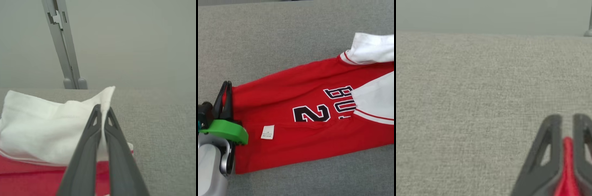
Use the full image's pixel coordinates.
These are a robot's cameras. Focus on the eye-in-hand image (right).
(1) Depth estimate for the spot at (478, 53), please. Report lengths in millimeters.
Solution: 300 mm
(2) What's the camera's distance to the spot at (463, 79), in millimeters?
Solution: 257 mm
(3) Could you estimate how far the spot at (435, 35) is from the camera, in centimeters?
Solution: 35.2 cm
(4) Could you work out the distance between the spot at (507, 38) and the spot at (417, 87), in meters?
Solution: 0.124 m
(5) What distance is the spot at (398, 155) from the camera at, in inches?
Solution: 7.8 in
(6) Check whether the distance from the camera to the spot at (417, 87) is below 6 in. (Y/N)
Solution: N
